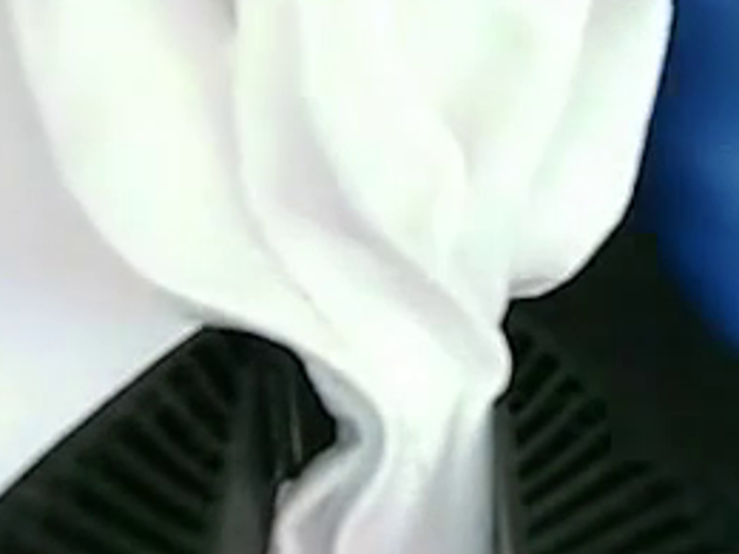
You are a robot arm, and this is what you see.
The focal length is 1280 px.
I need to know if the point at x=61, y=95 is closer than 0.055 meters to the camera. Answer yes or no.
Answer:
No.
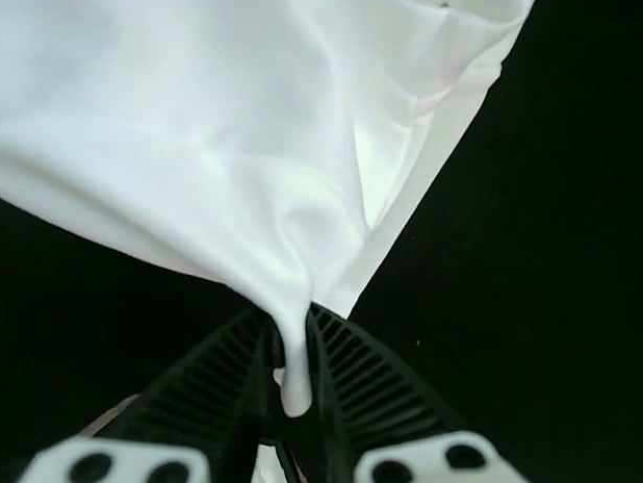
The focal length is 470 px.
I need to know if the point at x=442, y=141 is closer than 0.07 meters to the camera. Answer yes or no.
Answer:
No.
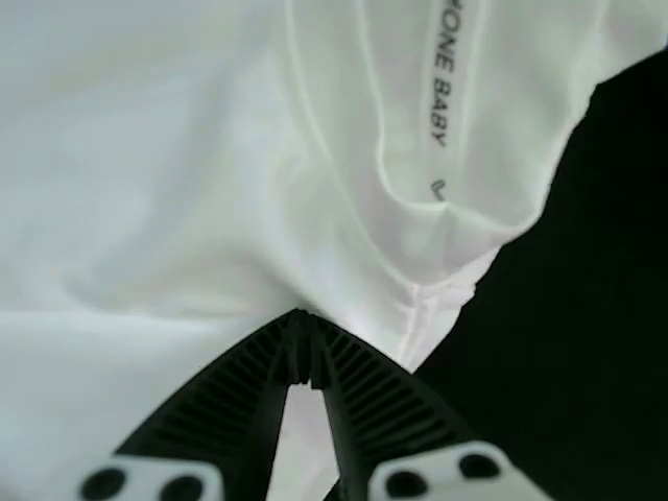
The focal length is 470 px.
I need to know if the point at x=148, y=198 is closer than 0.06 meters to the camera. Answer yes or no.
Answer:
No.
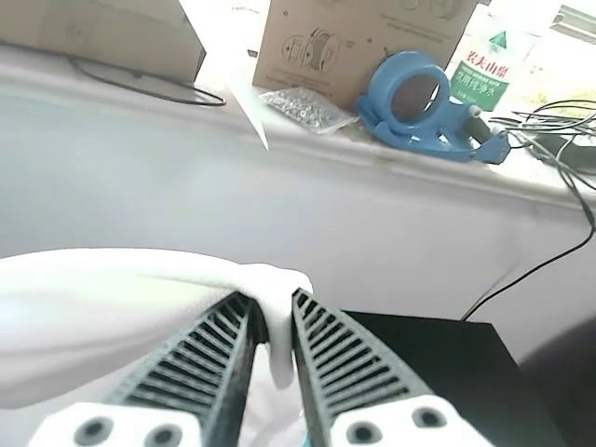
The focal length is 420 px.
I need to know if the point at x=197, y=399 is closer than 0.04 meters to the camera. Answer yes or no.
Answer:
No.
